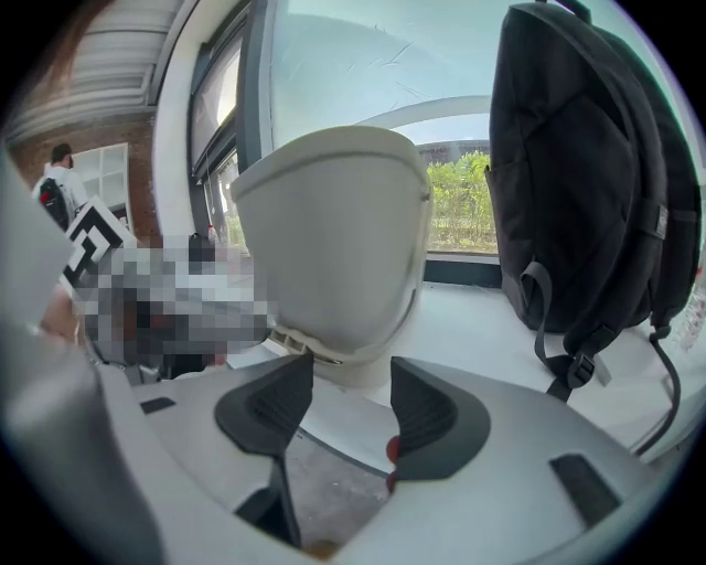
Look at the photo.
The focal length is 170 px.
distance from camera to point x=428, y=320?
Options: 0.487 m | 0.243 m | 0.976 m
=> 0.243 m
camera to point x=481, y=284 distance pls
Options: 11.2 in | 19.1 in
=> 11.2 in
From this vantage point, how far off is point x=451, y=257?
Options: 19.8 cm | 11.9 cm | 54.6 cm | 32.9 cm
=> 32.9 cm
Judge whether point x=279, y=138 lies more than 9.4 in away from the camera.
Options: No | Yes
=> Yes
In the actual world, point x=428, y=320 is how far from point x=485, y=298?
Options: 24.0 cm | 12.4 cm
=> 12.4 cm
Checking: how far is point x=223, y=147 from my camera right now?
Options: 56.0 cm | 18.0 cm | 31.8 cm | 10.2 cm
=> 56.0 cm
